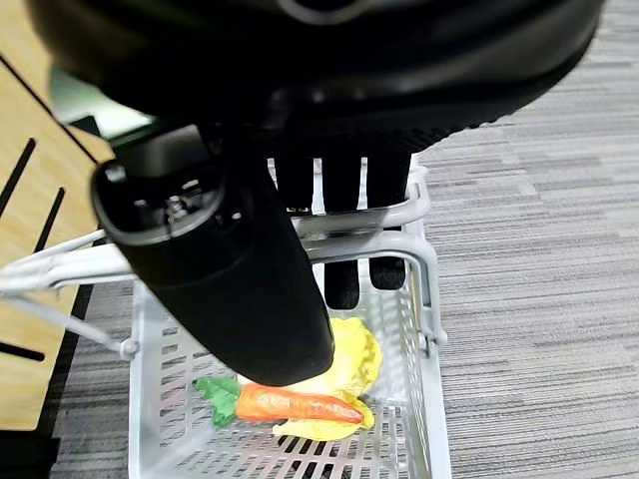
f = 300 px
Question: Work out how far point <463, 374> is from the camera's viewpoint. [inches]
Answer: 21.9 inches

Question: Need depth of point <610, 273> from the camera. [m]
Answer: 0.631 metres

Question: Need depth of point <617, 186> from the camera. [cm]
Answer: 74.4 centimetres

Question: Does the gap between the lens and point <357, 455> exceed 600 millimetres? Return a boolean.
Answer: False

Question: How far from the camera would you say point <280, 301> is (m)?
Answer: 0.070 metres

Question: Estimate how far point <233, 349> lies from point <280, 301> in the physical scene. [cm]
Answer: 1.9 centimetres

